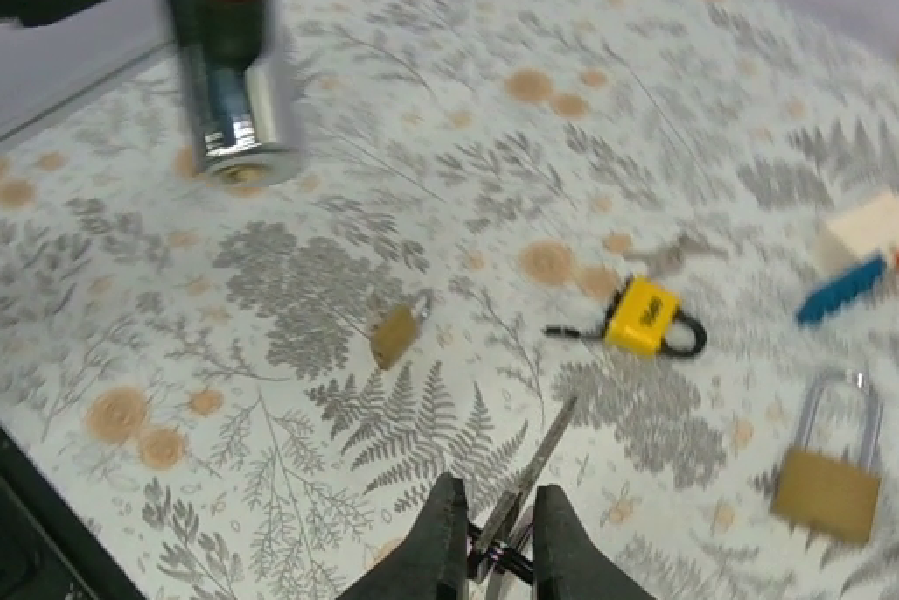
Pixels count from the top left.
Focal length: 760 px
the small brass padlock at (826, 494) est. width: 5.2 cm.
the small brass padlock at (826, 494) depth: 45.0 cm.
